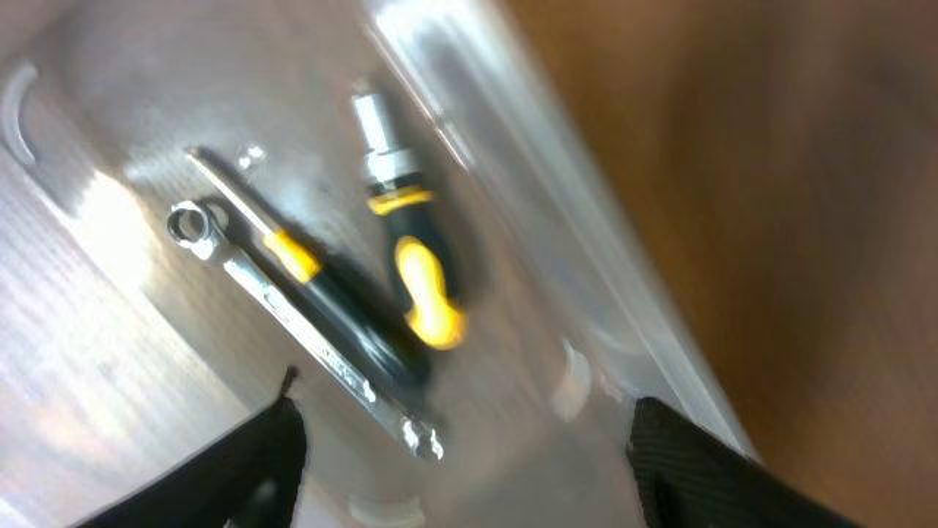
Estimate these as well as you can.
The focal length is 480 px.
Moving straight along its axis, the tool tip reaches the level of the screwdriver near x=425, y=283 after 0.118 metres.
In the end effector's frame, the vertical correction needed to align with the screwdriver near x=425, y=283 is 0.026 metres down.
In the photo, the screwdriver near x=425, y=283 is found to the left of the gripper.
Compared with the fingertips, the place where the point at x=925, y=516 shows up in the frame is lower.
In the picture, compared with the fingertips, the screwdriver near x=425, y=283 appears higher.
